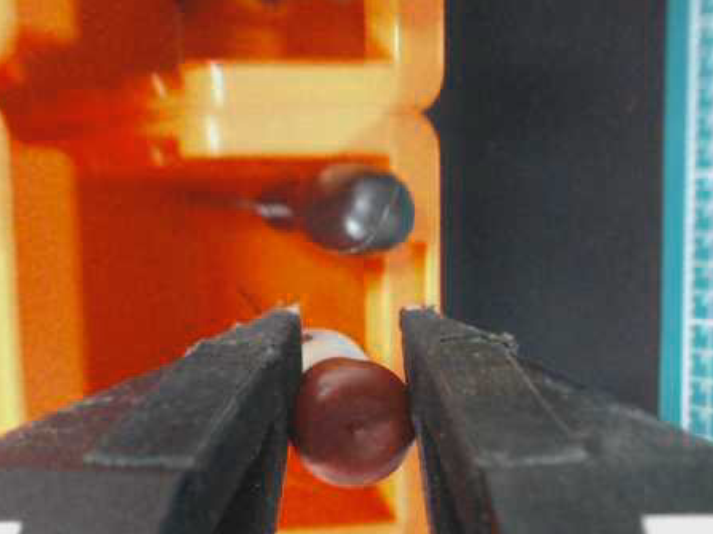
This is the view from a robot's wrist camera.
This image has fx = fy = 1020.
Comparing how far the red screwdriver seen at column 353, row 421 and the spot at pixel column 583, row 333 are from the camera, the farther is the spot at pixel column 583, row 333.
Behind the spot at pixel column 64, row 198, at a greater camera distance, sits the spot at pixel column 134, row 128, by 41 millimeters.
The depth of the spot at pixel column 8, row 238 is 183 millimeters.
Out of the spot at pixel column 238, row 209 and the spot at pixel column 342, row 432, the one further from the camera is the spot at pixel column 238, row 209.
Measured from the camera, the spot at pixel column 78, row 367 is 214 millimeters away.
